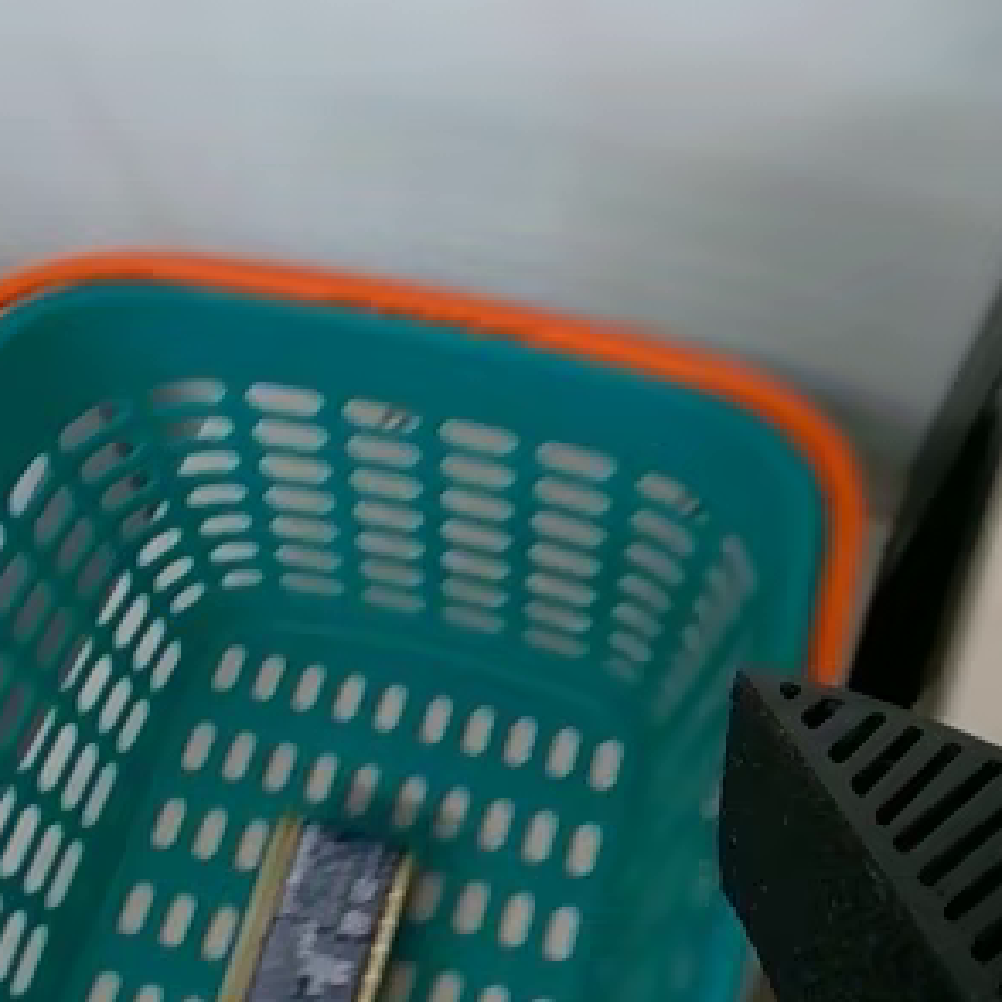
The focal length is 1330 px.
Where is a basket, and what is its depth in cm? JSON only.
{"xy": [335, 301], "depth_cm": 42.5}
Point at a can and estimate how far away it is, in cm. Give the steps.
Pixel: (315, 966)
Edges: (241, 938), (381, 981)
Apparent size = sqrt((381 - 241)^2 + (981 - 938)^2) = 146 px
Physical size ≈ 5.2 cm
Depth = focal length * physical size / apparent size = 1330 * 5.2 / 146 = 47.4 cm
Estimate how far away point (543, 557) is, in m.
0.495
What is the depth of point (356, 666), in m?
0.574
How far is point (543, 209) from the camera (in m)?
0.563
